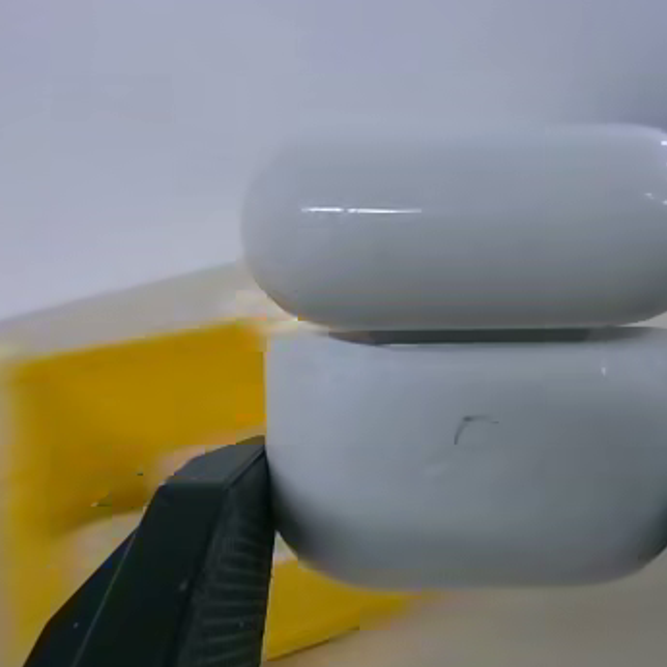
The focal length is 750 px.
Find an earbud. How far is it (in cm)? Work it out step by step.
Position in the image: (474, 428)
Edge pixels: (480, 134), (494, 585)
Apparent size = sqrt((494 - 480)**2 + (585 - 134)**2) = 451 px
Physical size ~ 5.0 cm
Depth = focal length * physical size / apparent size = 750 * 5.0 / 451 = 8.3 cm
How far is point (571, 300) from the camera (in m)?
0.080
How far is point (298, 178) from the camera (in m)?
0.079
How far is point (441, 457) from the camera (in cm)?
8.3
